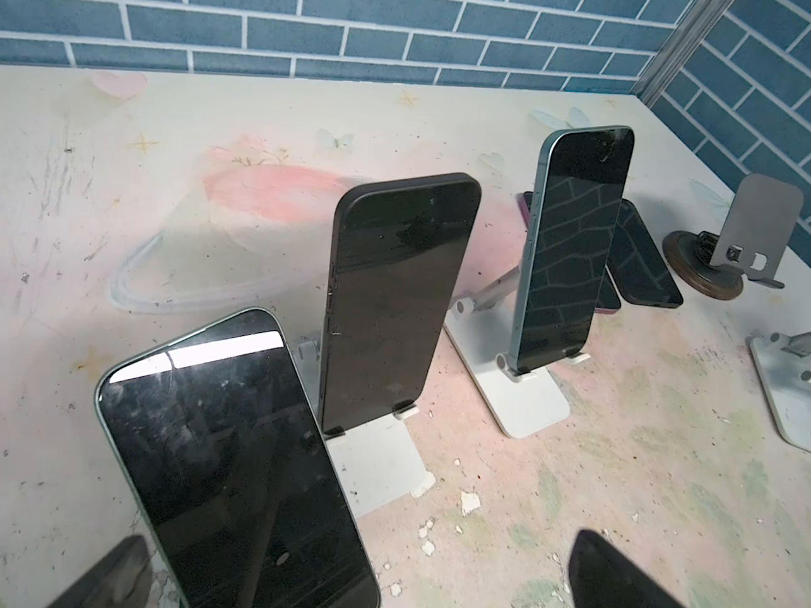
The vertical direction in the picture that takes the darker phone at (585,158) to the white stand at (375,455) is down.
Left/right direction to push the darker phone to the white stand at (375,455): left.
